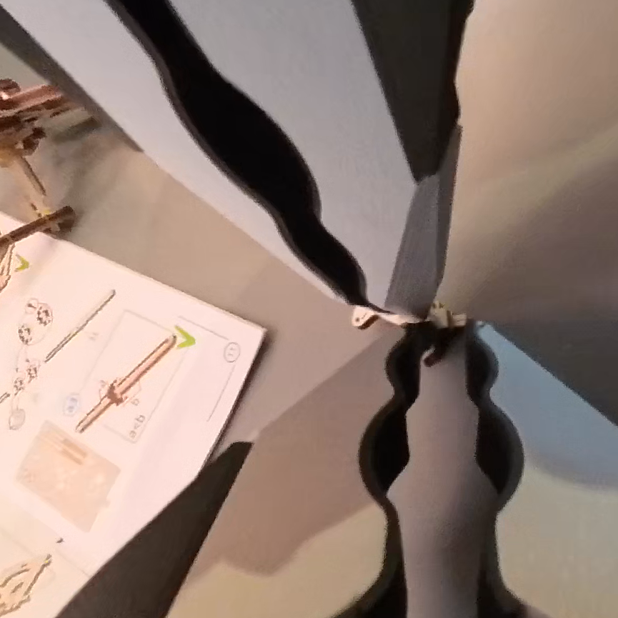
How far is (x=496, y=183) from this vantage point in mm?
161

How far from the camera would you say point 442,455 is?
0.141 meters

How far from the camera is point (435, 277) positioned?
0.123 meters

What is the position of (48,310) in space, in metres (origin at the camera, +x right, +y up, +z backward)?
(-0.090, -0.004, -0.243)

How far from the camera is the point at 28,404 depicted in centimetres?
22.9

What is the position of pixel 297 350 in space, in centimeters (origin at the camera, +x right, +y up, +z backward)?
(-0.1, -1.3, -17.8)

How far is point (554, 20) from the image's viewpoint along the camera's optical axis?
16.9 cm

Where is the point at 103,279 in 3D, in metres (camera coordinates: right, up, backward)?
(-0.069, 0.008, -0.233)

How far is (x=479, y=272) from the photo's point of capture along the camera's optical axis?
15.4 cm

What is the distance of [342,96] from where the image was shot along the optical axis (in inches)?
3.21

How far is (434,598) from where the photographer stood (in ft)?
0.425

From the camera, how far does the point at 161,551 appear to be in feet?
0.259
